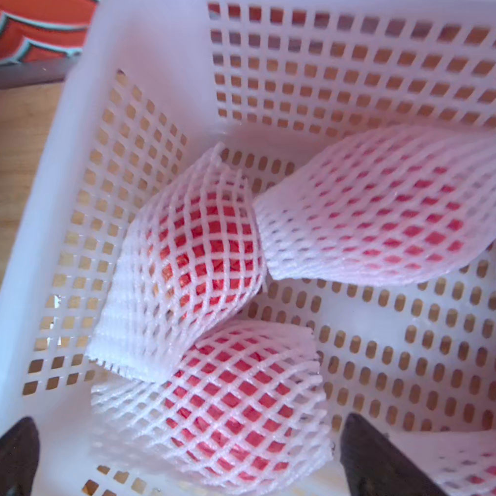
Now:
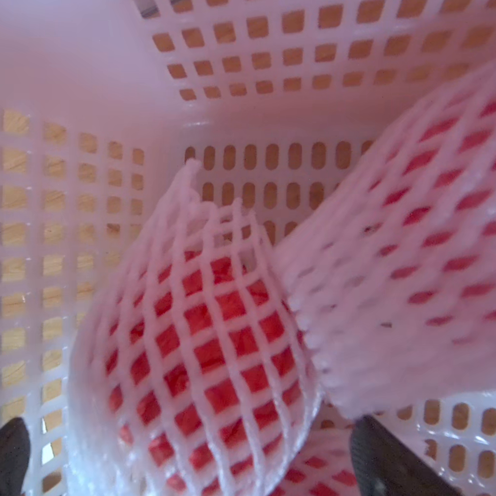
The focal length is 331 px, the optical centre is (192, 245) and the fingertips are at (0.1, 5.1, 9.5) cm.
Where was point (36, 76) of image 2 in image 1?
[151, 76]
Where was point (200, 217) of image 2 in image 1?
[220, 169]
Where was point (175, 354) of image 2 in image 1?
[197, 221]
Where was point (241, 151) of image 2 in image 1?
[232, 154]
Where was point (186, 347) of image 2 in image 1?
[203, 219]
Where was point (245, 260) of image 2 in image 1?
[239, 196]
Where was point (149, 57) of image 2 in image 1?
[209, 84]
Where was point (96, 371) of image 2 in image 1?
[153, 223]
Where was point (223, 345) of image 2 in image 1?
[221, 225]
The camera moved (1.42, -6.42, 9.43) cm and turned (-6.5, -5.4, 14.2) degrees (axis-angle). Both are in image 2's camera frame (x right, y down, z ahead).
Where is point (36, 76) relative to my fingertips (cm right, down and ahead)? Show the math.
Same point in image 1: (151, 76)
Lens distortion: small
With the camera's turn undone = (151, 76) rotated by (6.5, 5.4, -14.2) degrees = (134, 41)
Disparity in x = 134 - 36 = 98 px
Pixels from centre = 134 - 192 = -58 px
Depth = (focal length * move right - pixels from centre * move ahead) / disparity = (331 * 1.42 - (-58) * 9.43) / 98 = (470.02 - (-546.94)) / 98 = 1016.96 / 98 = 10.4 cm
Right of the camera ≈ -4.9 cm
Down from the camera ≈ -5.0 cm
Offset = (right, down, depth) - fingertips = (-4.9, -5.0, 10.4) - (0.1, 5.1, 9.5) = (-5.0, -10.1, 0.9) cm
Between the fingers? no
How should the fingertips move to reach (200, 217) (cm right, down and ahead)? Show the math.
Same point in image 1: (220, 169)
Lens distortion: small, but non-square pixels can throw off triangulation
Estimated depth ≈ 10.1 cm
Right of the camera = (x - centre x) * depth / focal length = (200 - 192) * 10.1 / 331 = 0.2 cm
Down from the camera = (y - centre y) * depth / focal length = (217 - 245) * 10.1 / 331 = -0.9 cm
Offset = (right, down, depth) - fingertips = (0.2, -0.9, 10.1) - (0.1, 5.1, 9.5) = (0.1, -6.0, 0.6) cm
Between the fingers? no
